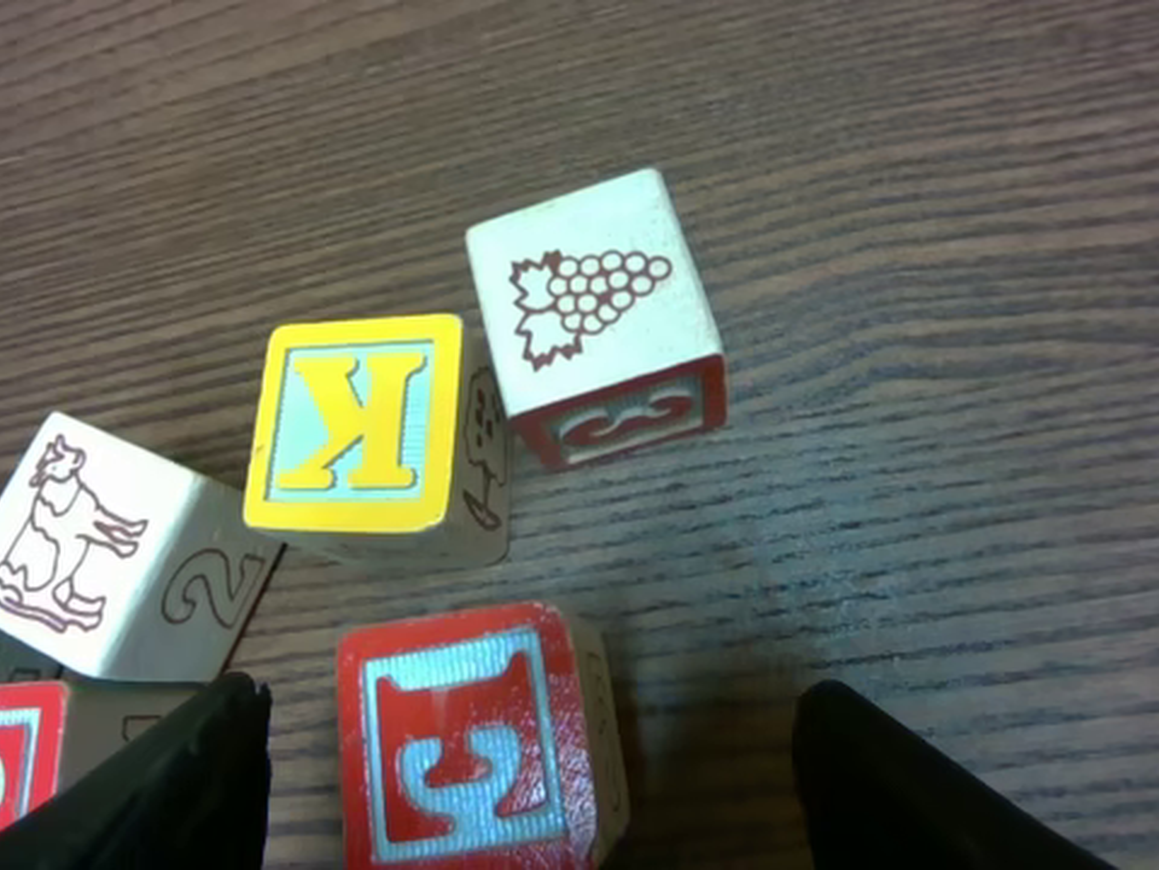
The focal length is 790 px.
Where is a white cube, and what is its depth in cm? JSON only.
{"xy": [117, 566], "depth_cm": 10.7}
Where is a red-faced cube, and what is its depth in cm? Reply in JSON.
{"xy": [600, 325], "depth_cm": 10.5}
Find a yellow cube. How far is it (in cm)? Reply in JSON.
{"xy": [375, 491], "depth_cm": 10.3}
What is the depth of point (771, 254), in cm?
13.5
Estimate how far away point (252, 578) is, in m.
0.13
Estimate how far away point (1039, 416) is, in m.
0.12
